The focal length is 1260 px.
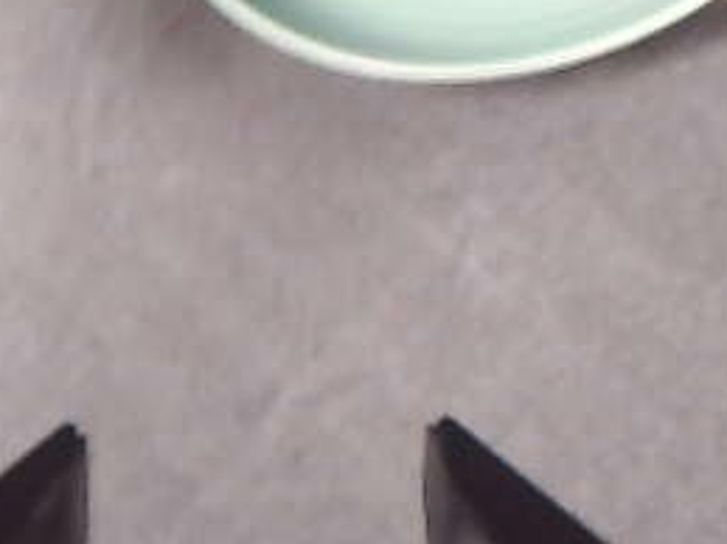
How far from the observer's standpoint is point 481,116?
0.324m

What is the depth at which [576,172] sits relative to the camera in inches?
12.35

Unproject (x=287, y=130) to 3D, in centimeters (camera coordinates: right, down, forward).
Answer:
(-2.0, -3.8, 33.8)

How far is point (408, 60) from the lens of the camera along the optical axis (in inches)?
12.38

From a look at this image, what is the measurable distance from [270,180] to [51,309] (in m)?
0.071

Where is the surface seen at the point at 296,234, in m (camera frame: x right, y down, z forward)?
(-0.018, -0.010, 0.331)

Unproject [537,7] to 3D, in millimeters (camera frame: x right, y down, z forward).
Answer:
(44, -67, 320)

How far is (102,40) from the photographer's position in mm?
359

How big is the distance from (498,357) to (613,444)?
32 millimetres

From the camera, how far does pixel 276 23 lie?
12.80 inches

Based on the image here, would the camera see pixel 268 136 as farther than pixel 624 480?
Yes

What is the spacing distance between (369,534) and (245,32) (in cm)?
13.9

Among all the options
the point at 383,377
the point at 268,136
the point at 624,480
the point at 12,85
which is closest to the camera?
the point at 624,480

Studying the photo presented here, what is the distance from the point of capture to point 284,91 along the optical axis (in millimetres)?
341

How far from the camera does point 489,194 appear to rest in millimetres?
319

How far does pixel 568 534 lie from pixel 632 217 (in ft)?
0.703

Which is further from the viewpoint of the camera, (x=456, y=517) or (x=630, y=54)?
(x=630, y=54)

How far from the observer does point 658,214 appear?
1.004 ft

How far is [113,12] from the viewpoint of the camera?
36.0 centimetres

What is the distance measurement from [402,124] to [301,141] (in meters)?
0.028

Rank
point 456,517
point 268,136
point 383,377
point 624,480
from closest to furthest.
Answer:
point 456,517
point 624,480
point 383,377
point 268,136

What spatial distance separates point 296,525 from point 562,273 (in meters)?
0.089

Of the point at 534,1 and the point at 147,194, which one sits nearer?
the point at 534,1
